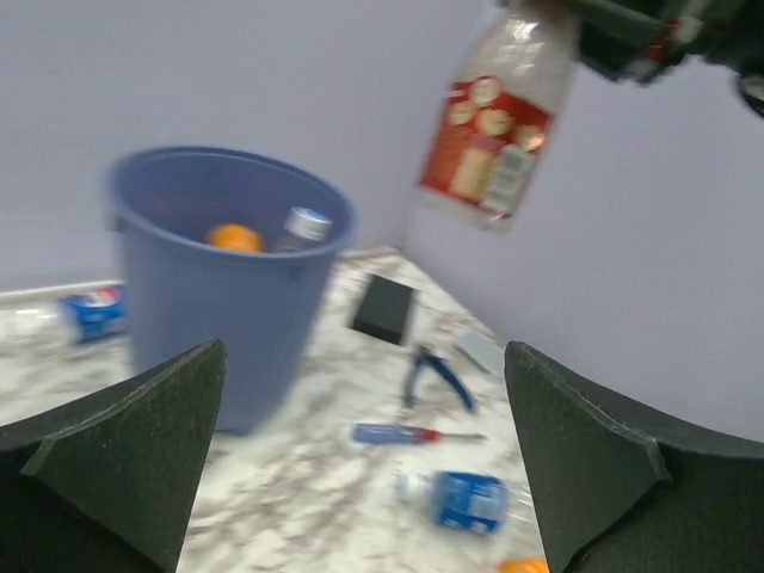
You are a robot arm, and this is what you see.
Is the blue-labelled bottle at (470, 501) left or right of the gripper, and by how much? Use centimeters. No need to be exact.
right: 10 cm
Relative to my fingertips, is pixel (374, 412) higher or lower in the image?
lower
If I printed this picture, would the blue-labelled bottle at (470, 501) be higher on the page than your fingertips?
no
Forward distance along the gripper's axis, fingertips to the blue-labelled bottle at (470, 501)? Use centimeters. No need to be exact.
about 7 cm
